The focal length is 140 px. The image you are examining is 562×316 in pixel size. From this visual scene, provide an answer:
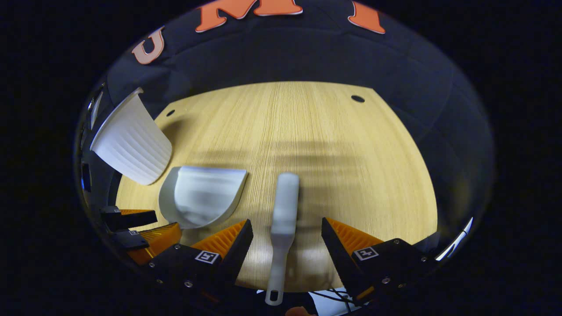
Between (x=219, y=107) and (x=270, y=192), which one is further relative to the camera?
(x=219, y=107)

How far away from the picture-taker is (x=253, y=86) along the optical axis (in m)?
0.471

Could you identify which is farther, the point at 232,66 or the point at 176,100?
the point at 176,100

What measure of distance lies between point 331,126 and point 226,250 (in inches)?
13.61

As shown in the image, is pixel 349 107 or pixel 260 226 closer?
pixel 260 226

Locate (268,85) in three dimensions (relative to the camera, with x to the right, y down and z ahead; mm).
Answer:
(-51, -328, 463)

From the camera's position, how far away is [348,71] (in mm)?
338

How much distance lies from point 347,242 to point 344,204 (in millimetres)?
146

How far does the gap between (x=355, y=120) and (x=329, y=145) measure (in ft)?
0.451

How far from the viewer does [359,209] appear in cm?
21.2

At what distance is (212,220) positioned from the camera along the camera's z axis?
20.6 cm

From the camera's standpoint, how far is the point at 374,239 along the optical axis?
0.271 ft

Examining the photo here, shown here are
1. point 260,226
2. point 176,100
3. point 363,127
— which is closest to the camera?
point 260,226

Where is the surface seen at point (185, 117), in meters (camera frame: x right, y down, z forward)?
(-0.363, -0.189, 0.413)

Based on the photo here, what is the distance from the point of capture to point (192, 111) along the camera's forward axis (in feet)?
1.406

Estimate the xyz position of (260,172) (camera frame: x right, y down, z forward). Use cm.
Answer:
(-4.1, 2.4, 26.8)

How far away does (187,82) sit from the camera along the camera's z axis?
40.8cm

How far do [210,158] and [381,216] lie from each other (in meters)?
0.383

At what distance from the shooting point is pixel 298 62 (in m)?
0.341

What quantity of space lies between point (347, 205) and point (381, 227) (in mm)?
88

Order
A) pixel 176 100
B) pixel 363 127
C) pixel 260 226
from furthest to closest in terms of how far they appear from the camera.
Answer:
pixel 176 100
pixel 363 127
pixel 260 226

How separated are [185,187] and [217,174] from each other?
0.287 ft

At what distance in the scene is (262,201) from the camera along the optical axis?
0.235 meters
